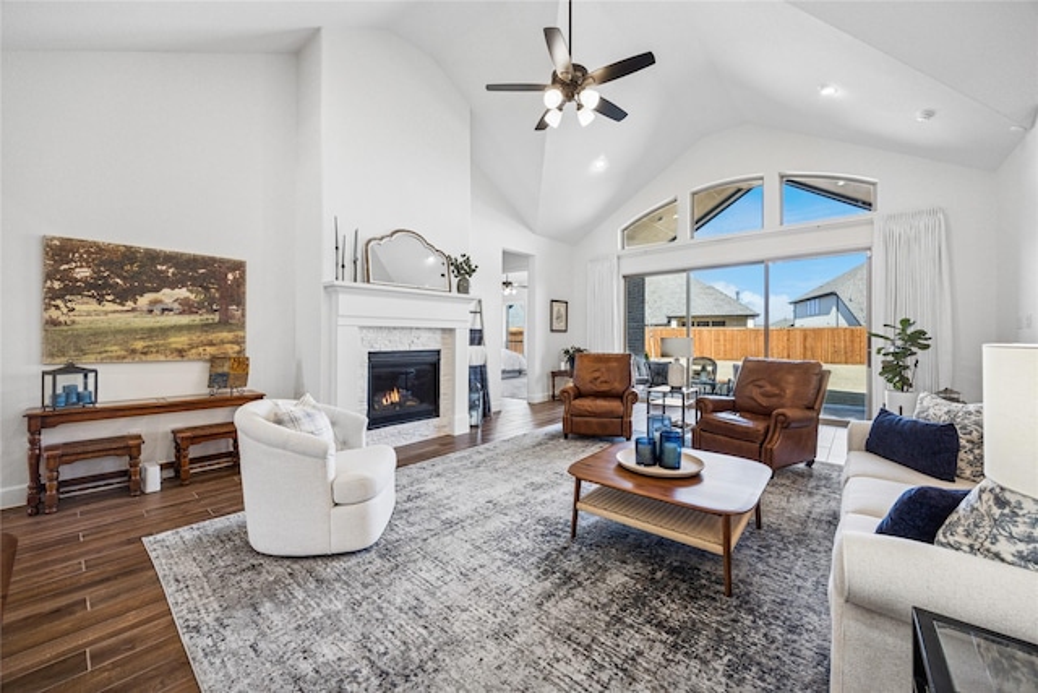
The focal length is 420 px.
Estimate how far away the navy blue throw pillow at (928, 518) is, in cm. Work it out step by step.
Endpoints: (875, 532), (970, 491)
Actual size ~ 31.8 cm
Size in the image = sqrt((970 - 875)**2 + (532 - 491)**2) = 103 px
Depth = focal length * actual size / size in the image = 420 * 31.8 / 103 = 129.7 cm
